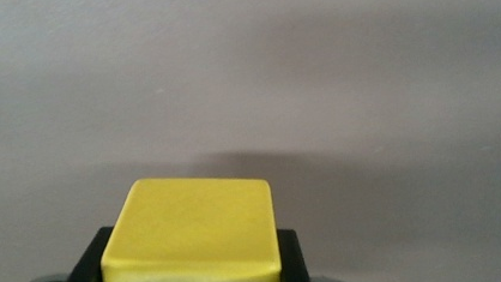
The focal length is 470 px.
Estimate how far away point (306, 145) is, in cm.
20.9
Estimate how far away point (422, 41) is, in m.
0.196
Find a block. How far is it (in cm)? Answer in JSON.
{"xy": [193, 265], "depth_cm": 12.1}
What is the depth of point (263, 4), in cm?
20.0
